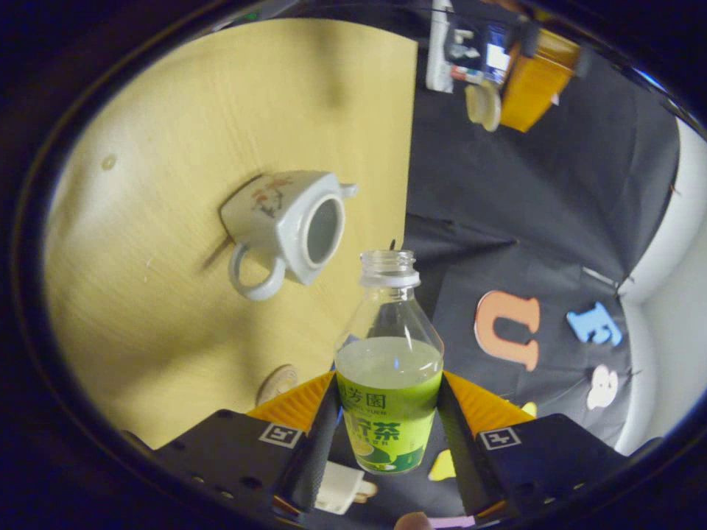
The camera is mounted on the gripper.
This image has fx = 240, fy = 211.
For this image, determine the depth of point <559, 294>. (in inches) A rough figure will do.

Approx. 27 inches.

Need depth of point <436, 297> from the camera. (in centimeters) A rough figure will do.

Approx. 76 centimeters.

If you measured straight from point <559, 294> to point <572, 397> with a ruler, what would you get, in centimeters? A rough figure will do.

Approx. 46 centimeters.

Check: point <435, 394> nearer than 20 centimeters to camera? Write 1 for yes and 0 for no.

1

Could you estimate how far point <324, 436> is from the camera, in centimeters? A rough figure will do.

Approx. 8 centimeters.

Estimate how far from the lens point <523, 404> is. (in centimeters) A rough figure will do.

Approx. 49 centimeters.

